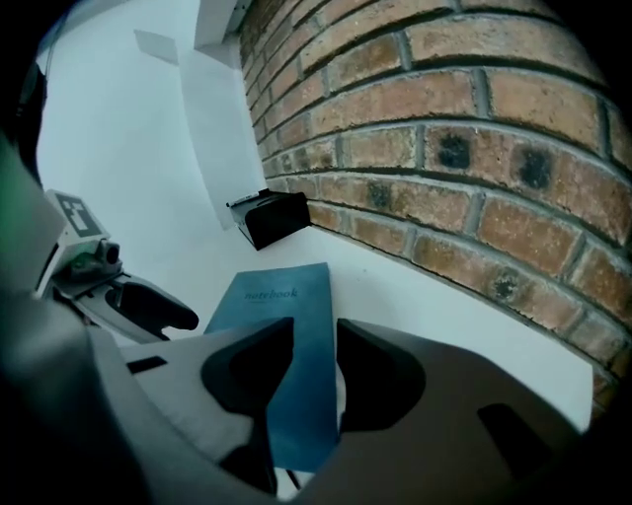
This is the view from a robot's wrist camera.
Depth to the black box at 275,218, please. (in centimetres) 29.4
From this vantage point, how far off is the blue notebook at 281,301? (in centimetres) 15.5
Please compare the spot at pixel 224,127 and the spot at pixel 353,302 and say which is nearer to the camera. spot at pixel 353,302
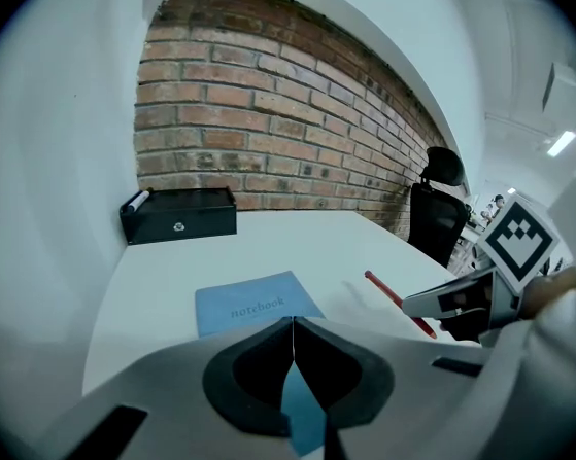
Depth to the spot at pixel 167,218, please. (in centimetres) 26.3
From this vantage point, how far off is the notebook at 251,304? (in centimetres) 18.5
Please compare the black box at 179,214 and the spot at pixel 256,286 and say which is nearer to the camera. spot at pixel 256,286
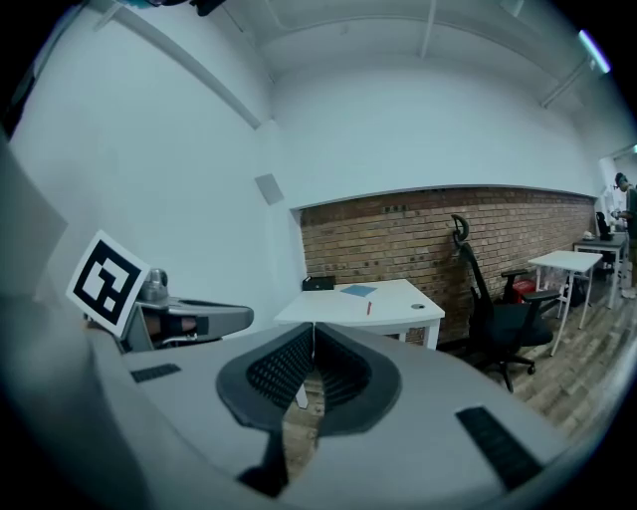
Depth to the desk at 397,304, please. (in centimetres) 69.4
From this vantage point, how far off is the spot at pixel 233,148? (in centimetres) 77.9
Please compare the spot at pixel 193,155 and the spot at pixel 233,155 and say which is nearer to the camera. spot at pixel 193,155
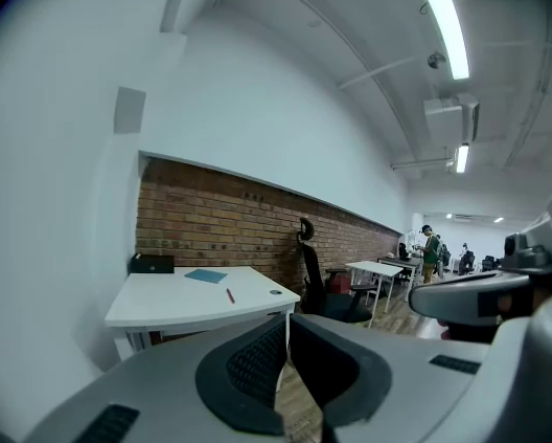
Depth to the spot at pixel 161,317, please. (in centimetres) 40.2
From this vantage point, how far off is the spot at pixel 272,142? (in centimetres) 116.9
Please compare the desk at 183,302 and the spot at pixel 263,153 and say which is nearer to the camera. desk at 183,302
